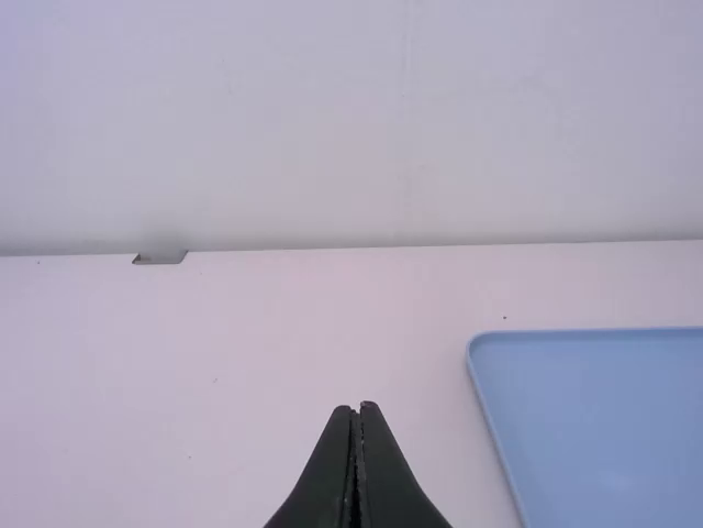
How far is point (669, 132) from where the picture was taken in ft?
1.76

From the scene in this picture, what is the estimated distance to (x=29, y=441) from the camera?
32.4 centimetres

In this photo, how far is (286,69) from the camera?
0.49 meters

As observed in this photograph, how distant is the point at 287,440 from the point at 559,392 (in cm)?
22.3

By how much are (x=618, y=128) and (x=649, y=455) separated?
1.330 ft

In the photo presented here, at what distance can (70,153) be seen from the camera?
53.3 centimetres

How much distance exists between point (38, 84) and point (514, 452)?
616 mm

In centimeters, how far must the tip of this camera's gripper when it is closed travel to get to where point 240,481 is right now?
24.1

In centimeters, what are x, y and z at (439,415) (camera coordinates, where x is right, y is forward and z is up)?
(6.9, 34.0, -11.5)

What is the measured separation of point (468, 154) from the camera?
1.791 feet

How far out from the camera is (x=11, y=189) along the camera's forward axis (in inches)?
21.78

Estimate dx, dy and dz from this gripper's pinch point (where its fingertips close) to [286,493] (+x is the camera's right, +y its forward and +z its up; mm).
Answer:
(-45, 191, -115)

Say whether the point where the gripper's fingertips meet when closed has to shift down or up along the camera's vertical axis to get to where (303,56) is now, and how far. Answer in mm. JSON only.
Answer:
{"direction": "up", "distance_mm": 275}

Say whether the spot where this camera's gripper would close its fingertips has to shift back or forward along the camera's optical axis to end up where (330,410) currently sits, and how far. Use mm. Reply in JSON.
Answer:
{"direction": "forward", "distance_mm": 250}

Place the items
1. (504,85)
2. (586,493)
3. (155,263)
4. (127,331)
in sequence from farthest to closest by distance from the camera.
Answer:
(155,263)
(504,85)
(127,331)
(586,493)

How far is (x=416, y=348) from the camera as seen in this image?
40.8cm

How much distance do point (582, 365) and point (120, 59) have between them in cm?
57.4

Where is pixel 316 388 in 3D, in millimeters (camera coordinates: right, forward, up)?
(-31, 366, -102)

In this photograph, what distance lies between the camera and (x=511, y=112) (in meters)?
0.52

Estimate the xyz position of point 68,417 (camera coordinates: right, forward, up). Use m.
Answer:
(-0.228, 0.343, -0.119)

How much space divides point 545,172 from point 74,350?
578 mm

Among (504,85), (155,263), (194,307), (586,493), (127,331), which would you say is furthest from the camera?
(155,263)

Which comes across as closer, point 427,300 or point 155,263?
point 427,300

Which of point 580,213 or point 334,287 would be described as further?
point 580,213

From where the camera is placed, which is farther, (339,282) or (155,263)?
(155,263)

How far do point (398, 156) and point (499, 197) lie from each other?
14.9 centimetres

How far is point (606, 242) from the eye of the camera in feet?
2.00
